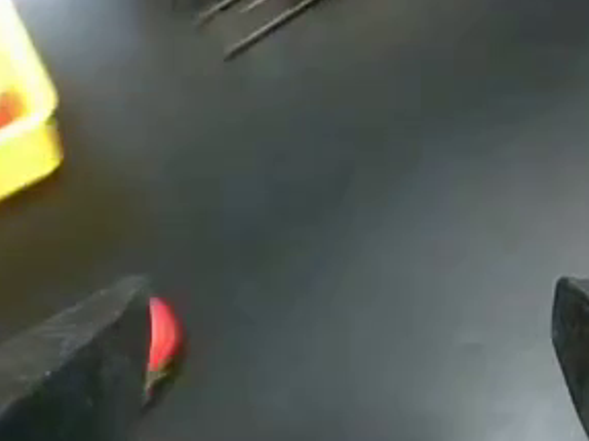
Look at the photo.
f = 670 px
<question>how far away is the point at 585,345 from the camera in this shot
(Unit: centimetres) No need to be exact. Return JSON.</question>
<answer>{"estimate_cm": 10}</answer>
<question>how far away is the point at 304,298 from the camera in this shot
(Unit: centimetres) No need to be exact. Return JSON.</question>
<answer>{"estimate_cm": 28}</answer>
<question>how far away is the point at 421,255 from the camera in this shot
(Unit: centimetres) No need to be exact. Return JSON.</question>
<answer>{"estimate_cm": 29}</answer>
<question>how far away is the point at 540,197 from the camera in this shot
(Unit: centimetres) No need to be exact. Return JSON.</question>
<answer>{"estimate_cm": 29}</answer>
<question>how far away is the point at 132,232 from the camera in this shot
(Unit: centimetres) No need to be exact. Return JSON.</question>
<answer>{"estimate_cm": 29}</answer>
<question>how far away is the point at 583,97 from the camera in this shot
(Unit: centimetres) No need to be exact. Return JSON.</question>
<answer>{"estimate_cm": 31}</answer>
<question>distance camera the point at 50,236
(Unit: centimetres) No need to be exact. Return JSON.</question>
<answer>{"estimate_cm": 29}</answer>
